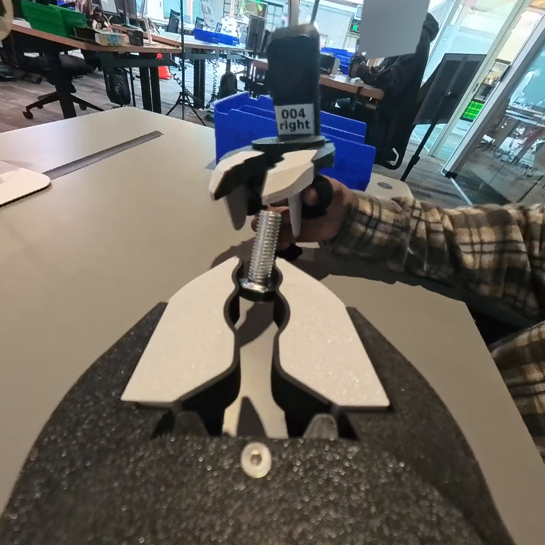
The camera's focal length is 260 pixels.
Prompt: How far apart, point to point, are the surface at [137, 80] and the surface at [120, 122]?
(A) 16 ft
(B) 45 ft
(C) 26 ft
Response: (A)

Prompt: How far apart, point to point, are the surface at [366, 98] and the surface at [143, 368]?
(A) 7 ft
(B) 4 ft
Response: (A)

Prompt: How far apart, point to point, are the surface at [161, 321] and the surface at [121, 90]?
(A) 6 ft
(B) 50 ft
(C) 25 ft
(D) 12 ft
Response: (D)

Prompt: I need to know: is the surface at [121, 90] nearer the camera than the surface at [161, 321] is?
(A) No
(B) Yes
Response: (A)

Prompt: Guess how far the surface at [253, 29] is from the lens.
(A) 2 ft
(B) 23 ft
(C) 5 ft
(D) 11 ft
Response: (D)

Prompt: please estimate depth for the surface at [137, 80]
(A) 13 ft
(B) 19 ft
(C) 9 ft
(D) 7 ft
Response: (A)

